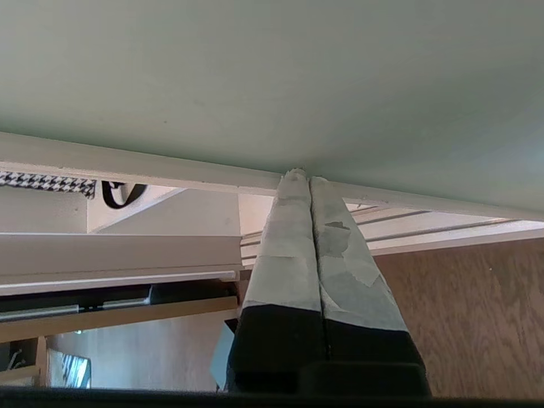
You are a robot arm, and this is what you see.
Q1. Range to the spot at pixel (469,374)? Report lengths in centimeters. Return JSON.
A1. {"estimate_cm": 71}

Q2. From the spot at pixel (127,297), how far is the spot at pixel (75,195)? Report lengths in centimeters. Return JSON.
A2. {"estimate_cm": 38}

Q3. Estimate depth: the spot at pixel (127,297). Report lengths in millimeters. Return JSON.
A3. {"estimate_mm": 1100}

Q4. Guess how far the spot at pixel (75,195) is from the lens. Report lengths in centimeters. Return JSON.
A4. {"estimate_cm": 87}

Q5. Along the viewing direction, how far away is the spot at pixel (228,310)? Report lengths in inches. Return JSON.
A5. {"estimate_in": 51}

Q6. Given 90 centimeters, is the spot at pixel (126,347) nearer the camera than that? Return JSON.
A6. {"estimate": false}

